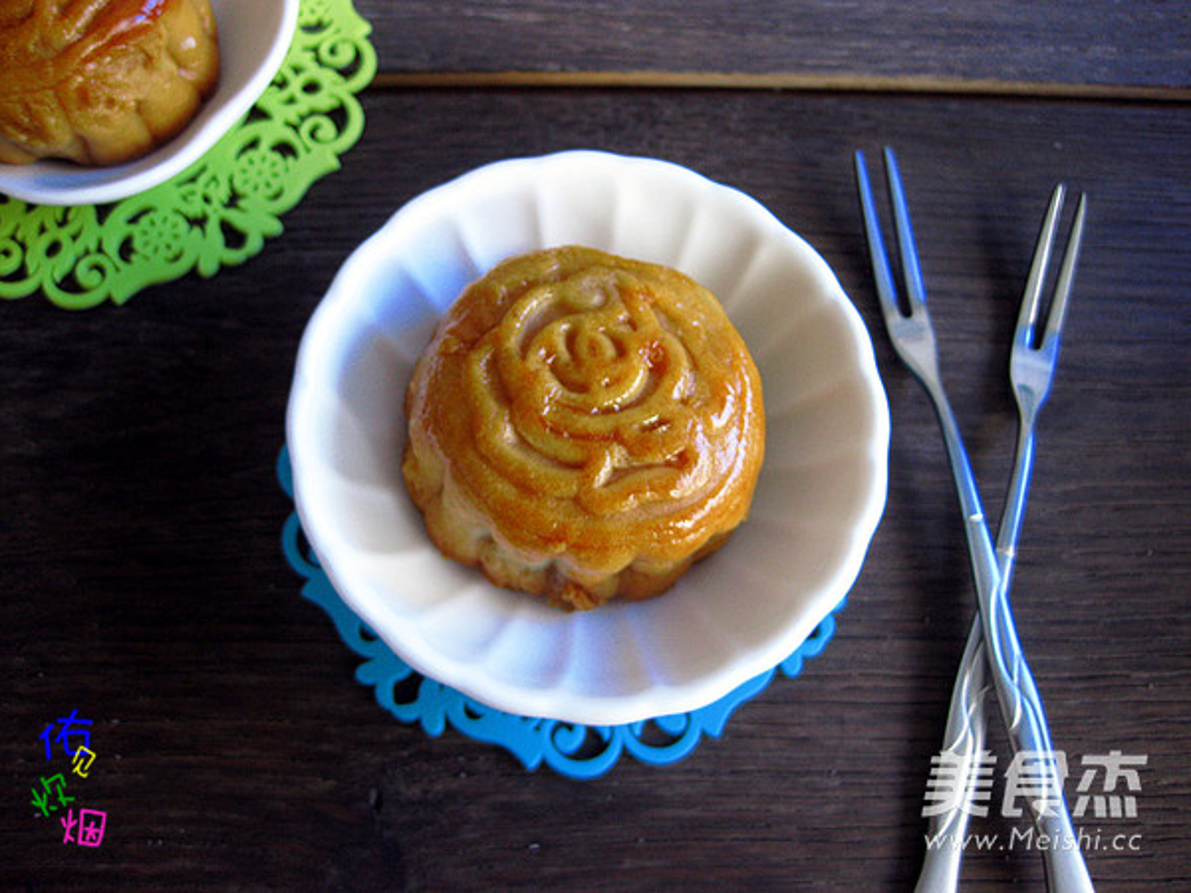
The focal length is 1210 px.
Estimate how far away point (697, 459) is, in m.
0.198
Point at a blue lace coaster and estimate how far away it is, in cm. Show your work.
Pixel: (509, 727)
Endpoints: (302, 592), (719, 735)
Apparent span = sqrt((719 - 302)^2 + (735 - 592)^2) = 441 px
True span: about 8.1 cm
Distance = focal length * true span / apparent span = 1210 * 8.1 / 441 = 22.2 cm
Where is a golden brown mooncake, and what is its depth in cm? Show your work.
Pixel: (582, 425)
Endpoints: (407, 485), (753, 366)
Apparent span = sqrt((753 - 407)^2 + (485 - 366)^2) = 366 px
True span: about 6.1 cm
Distance = focal length * true span / apparent span = 1210 * 6.1 / 366 = 20.2 cm
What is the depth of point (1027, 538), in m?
0.240
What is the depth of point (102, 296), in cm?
24.4
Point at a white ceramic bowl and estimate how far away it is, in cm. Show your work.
Pixel: (723, 586)
Endpoints: (294, 383), (884, 503)
Apparent span = sqrt((884 - 294)^2 + (503 - 383)^2) = 602 px
True span: about 10.6 cm
Distance = focal length * true span / apparent span = 1210 * 10.6 / 602 = 21.3 cm
